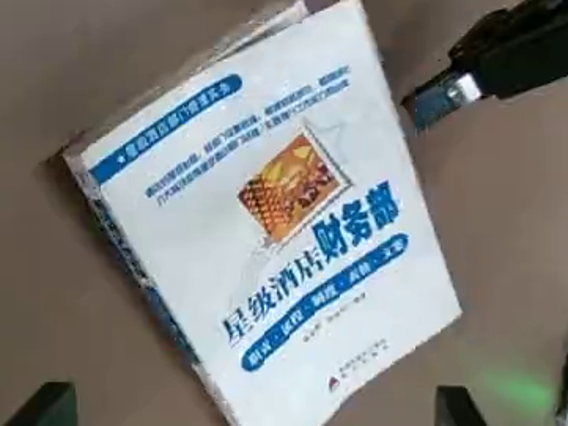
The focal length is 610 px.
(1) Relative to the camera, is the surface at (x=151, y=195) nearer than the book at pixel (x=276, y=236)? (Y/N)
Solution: Y
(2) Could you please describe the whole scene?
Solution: A paperback book with Chinese writing on its cover lies at an angle on a plain brownish surface. Dark parts, probably belonging to the gripper, show at the edges of the photo. There is also a faint green glow near the lower right.
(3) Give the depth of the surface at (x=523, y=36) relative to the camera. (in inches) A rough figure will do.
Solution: 13
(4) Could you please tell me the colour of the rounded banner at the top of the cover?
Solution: Blue
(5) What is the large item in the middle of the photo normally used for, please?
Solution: It is normally used for reading.
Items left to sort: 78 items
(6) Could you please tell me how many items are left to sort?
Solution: There are 78 items left to sort.
